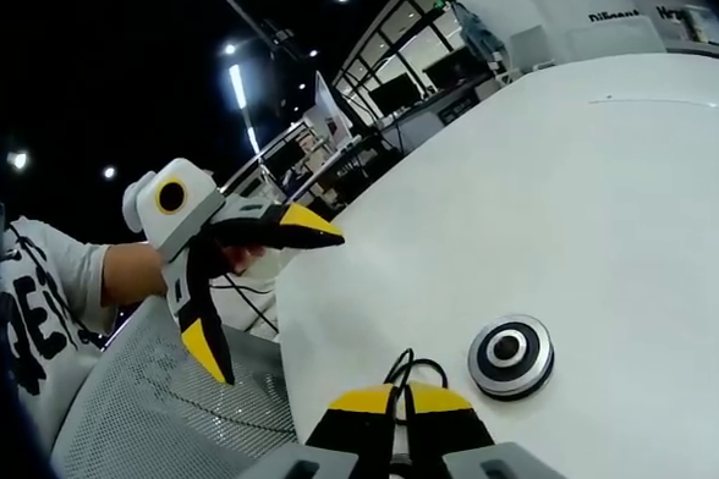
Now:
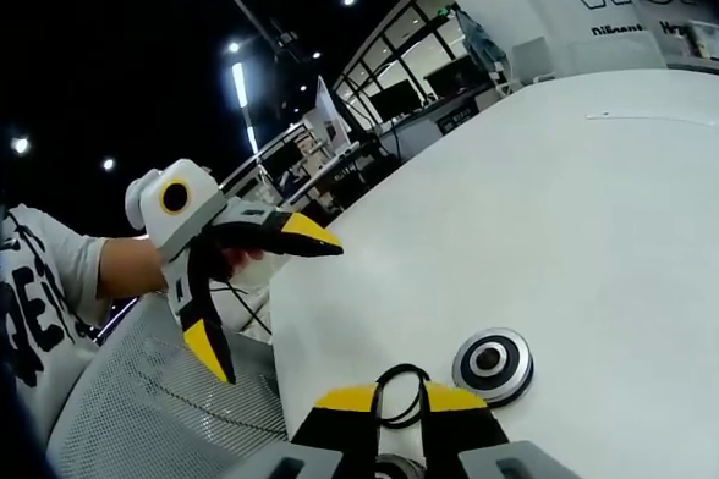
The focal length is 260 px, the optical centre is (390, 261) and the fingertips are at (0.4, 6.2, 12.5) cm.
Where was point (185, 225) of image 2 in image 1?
[182, 225]
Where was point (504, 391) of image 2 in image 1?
[525, 382]
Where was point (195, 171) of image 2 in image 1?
[191, 170]
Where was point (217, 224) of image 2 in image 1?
[215, 222]
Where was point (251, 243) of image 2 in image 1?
[251, 240]
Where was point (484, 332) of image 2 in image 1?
[501, 320]
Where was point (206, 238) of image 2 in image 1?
[204, 237]
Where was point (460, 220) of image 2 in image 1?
[466, 207]
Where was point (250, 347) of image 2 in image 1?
[255, 346]
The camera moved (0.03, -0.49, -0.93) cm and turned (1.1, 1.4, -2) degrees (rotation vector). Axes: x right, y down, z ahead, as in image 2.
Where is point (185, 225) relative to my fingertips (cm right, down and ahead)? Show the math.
In image 1: (182, 225)
Lens distortion: too large to triangulate
Depth ≈ 16.4 cm
Right of the camera ≈ -17.0 cm
Down from the camera ≈ -3.0 cm
From the fingertips = (right, down, depth) - fingertips = (-17.0, -3.0, 16.4) - (0.4, 6.2, 12.5) = (-17.4, -9.2, 3.9) cm
Would the fingertips close on that exact spot? no
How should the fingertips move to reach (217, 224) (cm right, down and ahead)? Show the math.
In image 1: (215, 222)
Lens distortion: too large to triangulate
Depth ≈ 18.8 cm
Right of the camera ≈ -15.1 cm
Down from the camera ≈ -3.3 cm
From the fingertips = (right, down, depth) - fingertips = (-15.1, -3.3, 18.8) - (0.4, 6.2, 12.5) = (-15.5, -9.5, 6.3) cm
Would the fingertips close on that exact spot? no
